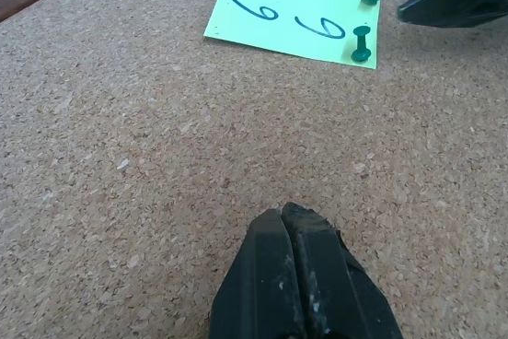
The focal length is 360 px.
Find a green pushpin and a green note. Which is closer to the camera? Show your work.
Green pushpin: pixel (361, 53), depth ≈ 15.7 cm
Green note: pixel (302, 18), depth ≈ 17.7 cm
Compare the depths: 15.7 < 17.7
Answer: green pushpin
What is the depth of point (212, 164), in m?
0.122
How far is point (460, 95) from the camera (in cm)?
14.4
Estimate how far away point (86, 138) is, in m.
0.128
